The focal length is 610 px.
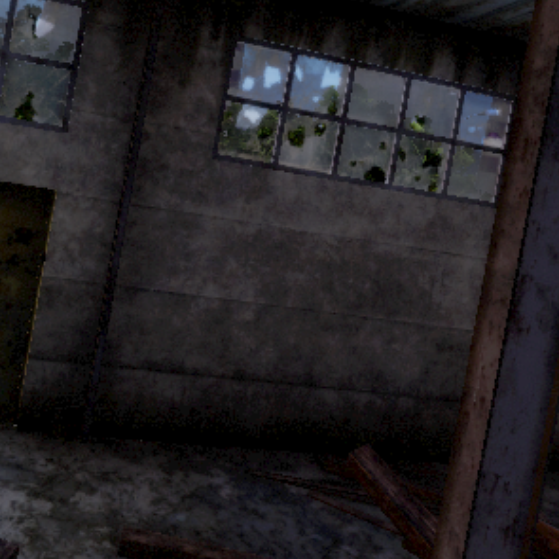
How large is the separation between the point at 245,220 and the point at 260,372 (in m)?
2.65

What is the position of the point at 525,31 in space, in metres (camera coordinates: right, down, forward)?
(4.23, -4.41, 11.09)

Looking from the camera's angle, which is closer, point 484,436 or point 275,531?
point 484,436

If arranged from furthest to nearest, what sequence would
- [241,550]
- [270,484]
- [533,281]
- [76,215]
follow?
[270,484], [76,215], [241,550], [533,281]

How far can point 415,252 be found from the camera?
11.7 m

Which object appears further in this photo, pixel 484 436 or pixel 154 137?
pixel 154 137

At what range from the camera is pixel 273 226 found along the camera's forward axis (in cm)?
1056

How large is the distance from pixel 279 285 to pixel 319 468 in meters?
3.10

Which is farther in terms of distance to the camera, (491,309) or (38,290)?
(38,290)

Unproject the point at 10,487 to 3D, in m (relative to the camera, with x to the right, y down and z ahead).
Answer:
(-3.65, 2.77, 8.30)

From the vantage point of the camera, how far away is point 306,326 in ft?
36.9

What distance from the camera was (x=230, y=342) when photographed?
423 inches

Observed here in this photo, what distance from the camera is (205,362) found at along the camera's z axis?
10.7m

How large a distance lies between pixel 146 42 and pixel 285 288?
15.7 ft

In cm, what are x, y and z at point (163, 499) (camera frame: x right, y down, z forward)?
(-171, 300, 915)

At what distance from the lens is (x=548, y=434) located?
2289mm

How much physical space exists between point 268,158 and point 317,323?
1954cm

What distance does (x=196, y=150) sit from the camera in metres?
9.70

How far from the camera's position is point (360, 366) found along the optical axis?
11.8 meters

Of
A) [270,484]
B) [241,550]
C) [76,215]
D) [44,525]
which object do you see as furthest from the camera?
[270,484]

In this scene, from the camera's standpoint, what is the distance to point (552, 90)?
199 cm

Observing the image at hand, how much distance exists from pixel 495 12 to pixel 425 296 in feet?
16.6

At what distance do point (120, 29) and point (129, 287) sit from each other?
4.16m
